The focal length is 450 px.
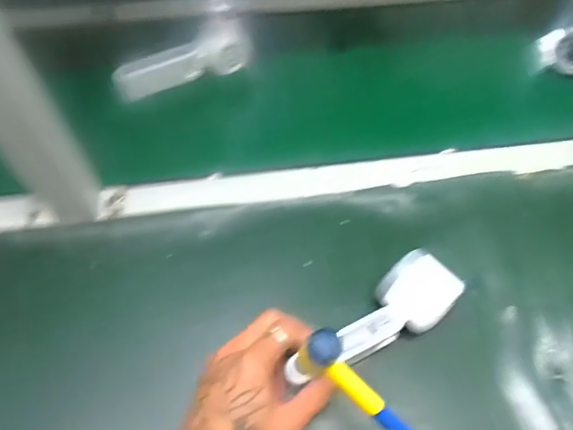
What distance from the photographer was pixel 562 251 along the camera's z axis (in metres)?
0.46

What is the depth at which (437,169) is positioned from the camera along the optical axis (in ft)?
1.65

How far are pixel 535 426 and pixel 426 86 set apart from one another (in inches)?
25.08

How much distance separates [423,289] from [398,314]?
3.4cm

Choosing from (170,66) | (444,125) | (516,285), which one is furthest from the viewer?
(444,125)

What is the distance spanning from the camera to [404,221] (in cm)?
47.1

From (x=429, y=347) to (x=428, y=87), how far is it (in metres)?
0.59

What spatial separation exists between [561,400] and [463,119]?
0.56 meters

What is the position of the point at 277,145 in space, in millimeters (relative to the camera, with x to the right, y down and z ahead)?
(-20, -145, 933)

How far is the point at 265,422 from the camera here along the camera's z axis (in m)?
0.32

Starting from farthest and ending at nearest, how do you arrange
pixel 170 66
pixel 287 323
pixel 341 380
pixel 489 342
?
pixel 170 66 > pixel 489 342 > pixel 287 323 > pixel 341 380

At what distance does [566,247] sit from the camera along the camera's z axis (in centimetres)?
46.1

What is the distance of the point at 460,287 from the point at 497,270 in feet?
0.28

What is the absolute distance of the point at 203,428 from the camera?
30.9 cm

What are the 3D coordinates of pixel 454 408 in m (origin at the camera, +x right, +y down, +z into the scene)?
(0.144, 0.166, 0.385)

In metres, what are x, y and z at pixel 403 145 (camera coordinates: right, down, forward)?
(0.233, -0.137, 0.891)

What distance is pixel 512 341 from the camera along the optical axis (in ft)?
1.32

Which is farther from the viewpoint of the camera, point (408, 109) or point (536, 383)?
point (408, 109)

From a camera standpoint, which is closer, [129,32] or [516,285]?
[516,285]

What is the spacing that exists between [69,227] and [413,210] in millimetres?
349

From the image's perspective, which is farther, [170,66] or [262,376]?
[170,66]

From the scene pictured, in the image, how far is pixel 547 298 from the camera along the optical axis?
0.44 metres

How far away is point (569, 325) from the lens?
42.0 cm
